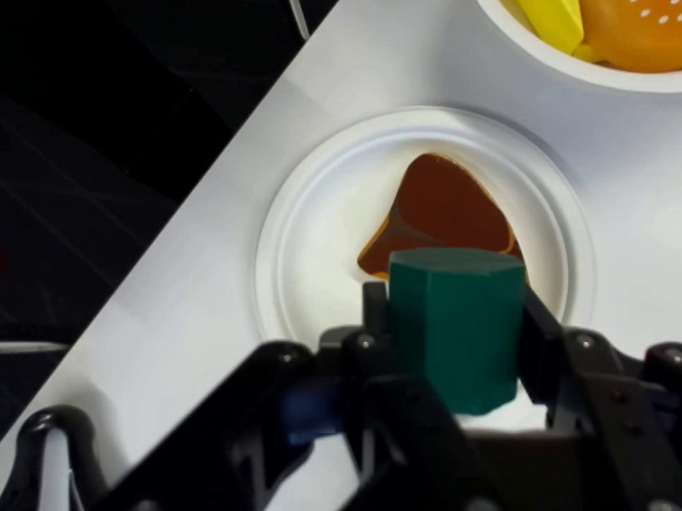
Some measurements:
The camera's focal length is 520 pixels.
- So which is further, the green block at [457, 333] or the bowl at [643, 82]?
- the bowl
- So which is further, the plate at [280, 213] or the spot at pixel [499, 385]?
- the plate at [280, 213]
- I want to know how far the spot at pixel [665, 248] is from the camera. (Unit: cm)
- 23.7 centimetres
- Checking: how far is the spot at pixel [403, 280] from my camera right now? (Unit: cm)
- 14.6 centimetres
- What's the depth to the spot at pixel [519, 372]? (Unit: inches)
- 5.8 inches
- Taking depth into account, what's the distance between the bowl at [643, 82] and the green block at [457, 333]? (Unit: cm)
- 13.3 centimetres
